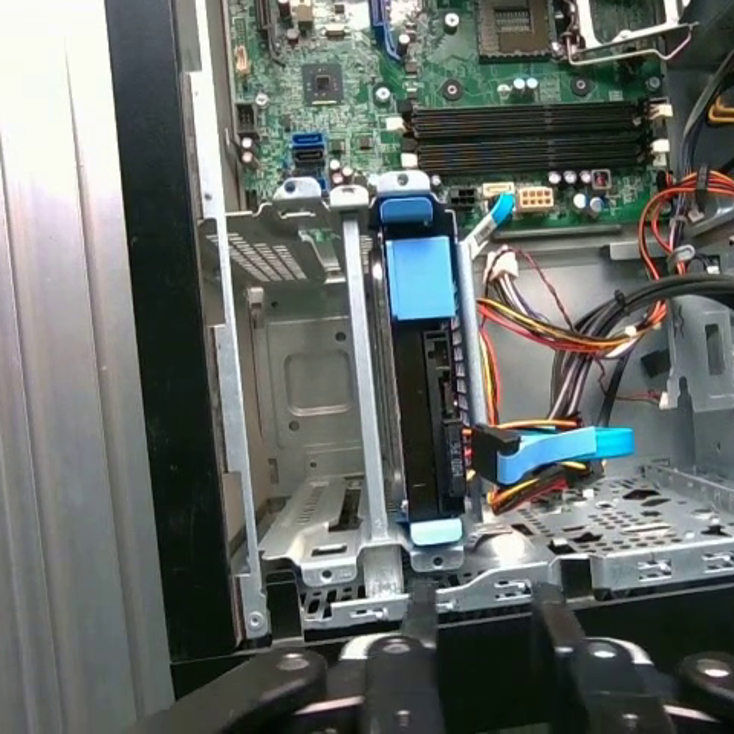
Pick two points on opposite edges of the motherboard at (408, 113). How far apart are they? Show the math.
True size ~ 23.5 cm
Opposite edges: (236, 113), (650, 113)
Apparent size = 650 - 236 = 414 px
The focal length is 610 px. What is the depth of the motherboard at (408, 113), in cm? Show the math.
Depth = focal length * true size / apparent size = 610 * 23.5 / 414 = 34.6 cm
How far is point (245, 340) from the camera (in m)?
0.34
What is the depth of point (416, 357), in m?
0.21
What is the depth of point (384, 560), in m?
0.20
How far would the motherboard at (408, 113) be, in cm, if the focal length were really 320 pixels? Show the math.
Depth = focal length * true size / apparent size = 320 * 23.5 / 414 = 18.2 cm
